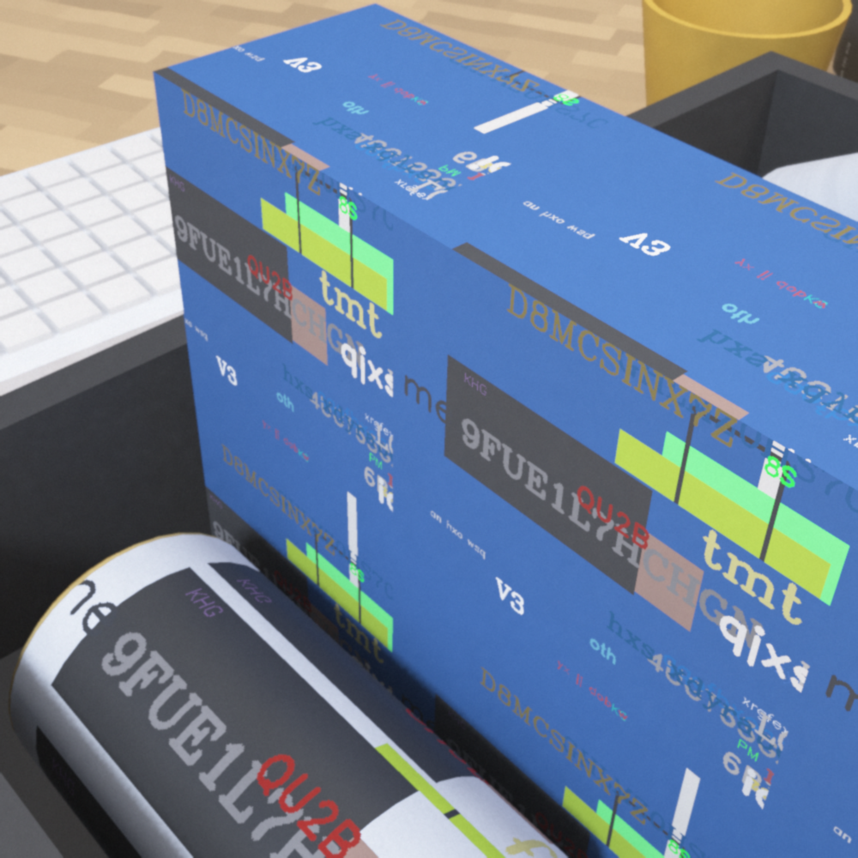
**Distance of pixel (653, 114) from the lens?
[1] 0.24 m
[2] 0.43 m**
[2] 0.43 m

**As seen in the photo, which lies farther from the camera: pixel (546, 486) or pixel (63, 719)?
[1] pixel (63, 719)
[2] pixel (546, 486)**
[1] pixel (63, 719)

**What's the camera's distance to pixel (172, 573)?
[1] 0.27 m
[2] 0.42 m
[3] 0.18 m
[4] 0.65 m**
[1] 0.27 m

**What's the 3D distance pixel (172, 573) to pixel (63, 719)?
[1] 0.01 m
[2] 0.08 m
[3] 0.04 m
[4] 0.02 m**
[3] 0.04 m

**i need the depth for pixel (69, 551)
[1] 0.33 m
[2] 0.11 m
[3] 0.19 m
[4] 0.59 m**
[1] 0.33 m

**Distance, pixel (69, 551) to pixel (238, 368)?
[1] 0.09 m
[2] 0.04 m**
[1] 0.09 m

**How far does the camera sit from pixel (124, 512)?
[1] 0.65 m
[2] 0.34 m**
[2] 0.34 m

